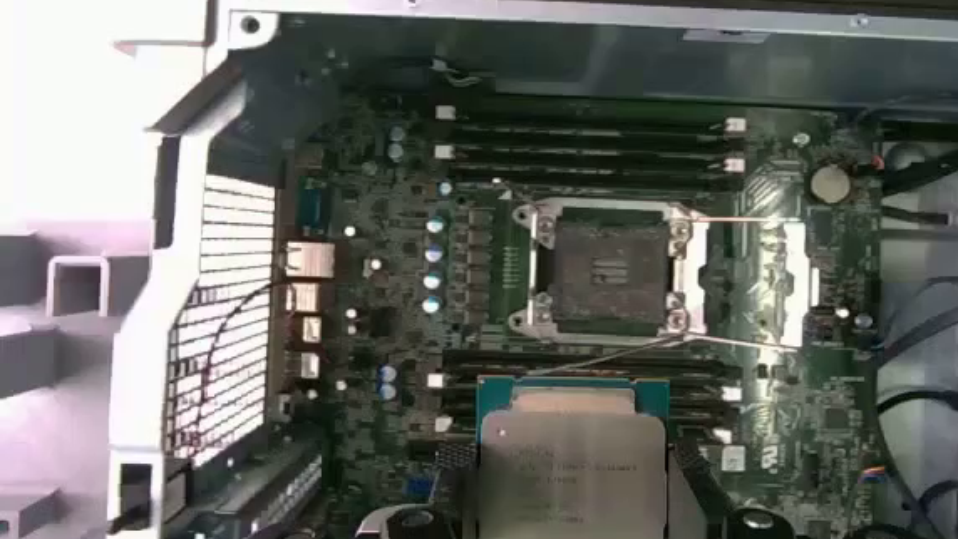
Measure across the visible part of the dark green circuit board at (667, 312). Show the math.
True span: about 31.7 cm
Edges: (332, 308), (875, 316)
Apparent span = sqrt((875 - 332)^2 + (316 - 308)^2) = 543 px
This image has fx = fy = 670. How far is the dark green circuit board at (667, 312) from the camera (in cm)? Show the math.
Distance from the camera = focal length * true span / apparent span = 670 * 31.7 / 543 = 39.1 cm
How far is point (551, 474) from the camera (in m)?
0.152
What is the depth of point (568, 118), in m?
0.390
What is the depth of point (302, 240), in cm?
39.3
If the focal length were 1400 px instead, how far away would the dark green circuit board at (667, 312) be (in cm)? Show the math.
Distance from the camera = focal length * true span / apparent span = 1400 * 31.7 / 543 = 81.7 cm
